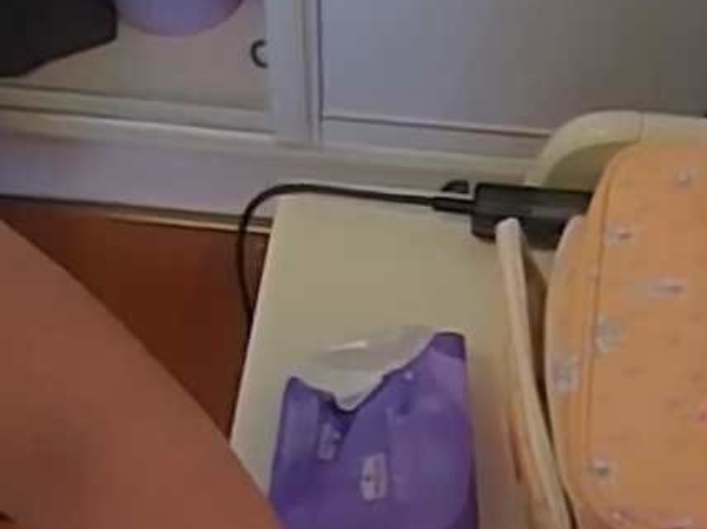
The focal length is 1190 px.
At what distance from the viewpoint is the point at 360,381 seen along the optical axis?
0.69 metres

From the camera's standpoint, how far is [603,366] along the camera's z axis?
0.55 m

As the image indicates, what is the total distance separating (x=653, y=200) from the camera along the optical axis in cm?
58.9

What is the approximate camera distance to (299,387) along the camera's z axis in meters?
0.69

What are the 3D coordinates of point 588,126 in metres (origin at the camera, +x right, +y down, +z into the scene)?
(0.147, -0.086, 0.738)

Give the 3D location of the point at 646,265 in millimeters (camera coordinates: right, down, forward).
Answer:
(141, 0, 566)

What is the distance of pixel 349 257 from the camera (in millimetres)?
780

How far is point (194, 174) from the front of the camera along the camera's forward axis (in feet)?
5.45

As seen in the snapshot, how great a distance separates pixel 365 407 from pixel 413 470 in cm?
7.2

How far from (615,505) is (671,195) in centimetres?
16.3

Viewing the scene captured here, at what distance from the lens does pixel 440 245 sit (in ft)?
2.56

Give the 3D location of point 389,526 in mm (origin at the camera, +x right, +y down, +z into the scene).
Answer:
(18, 134, 607)

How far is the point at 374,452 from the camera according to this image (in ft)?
2.13

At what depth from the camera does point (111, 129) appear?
1618 millimetres

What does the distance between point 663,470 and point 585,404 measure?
49 millimetres
